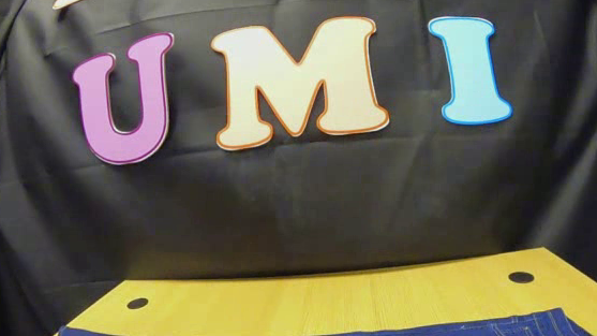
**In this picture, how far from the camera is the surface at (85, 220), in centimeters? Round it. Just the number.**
87

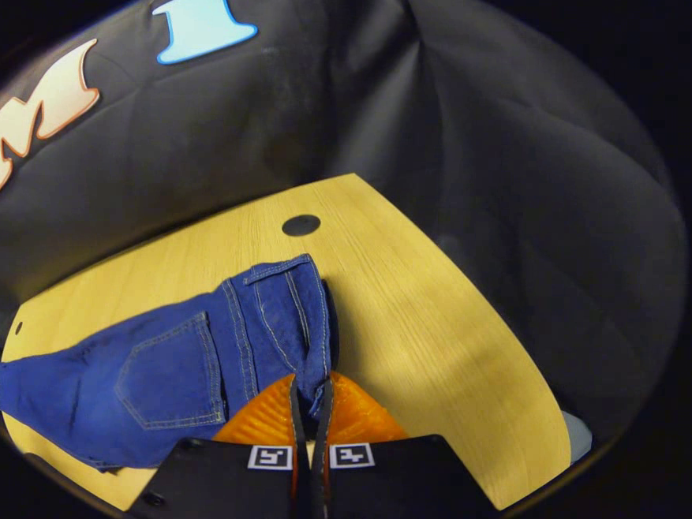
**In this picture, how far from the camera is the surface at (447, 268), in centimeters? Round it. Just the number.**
26

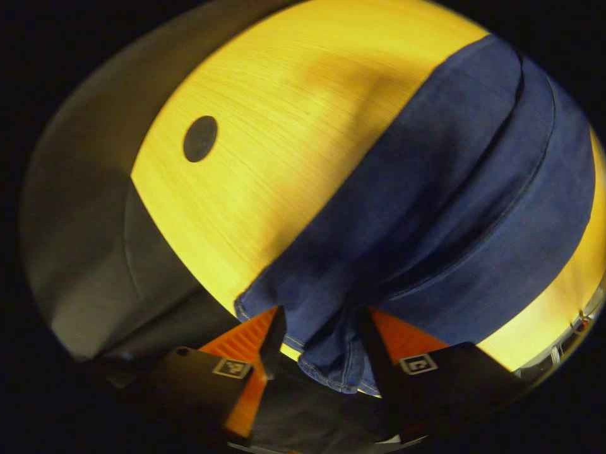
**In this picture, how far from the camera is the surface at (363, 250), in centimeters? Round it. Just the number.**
13

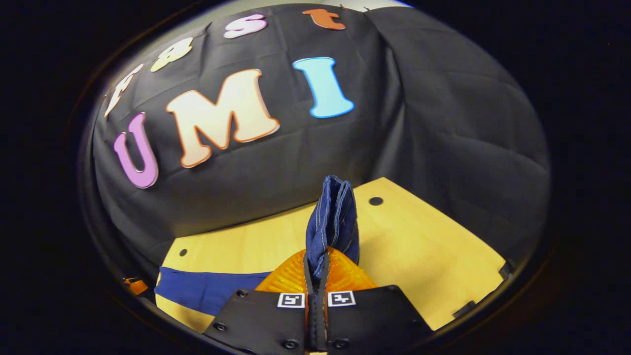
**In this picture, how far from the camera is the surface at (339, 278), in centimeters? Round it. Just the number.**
8

